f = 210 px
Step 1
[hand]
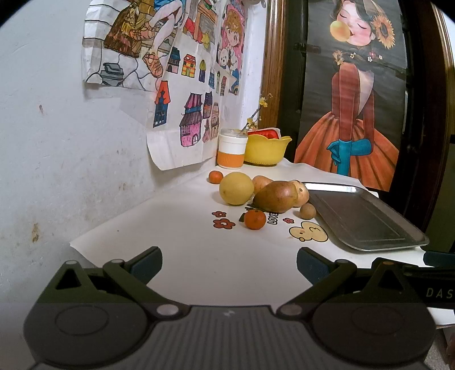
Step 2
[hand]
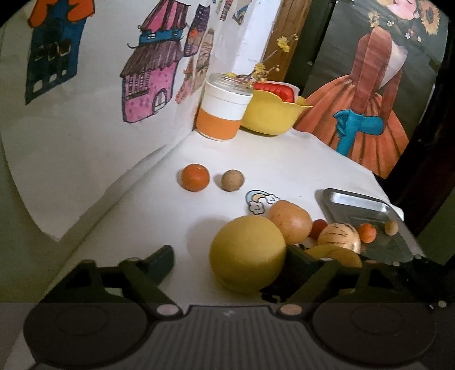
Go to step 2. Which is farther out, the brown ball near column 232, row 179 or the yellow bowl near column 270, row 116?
the yellow bowl

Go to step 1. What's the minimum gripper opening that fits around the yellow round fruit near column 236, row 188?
58 millimetres

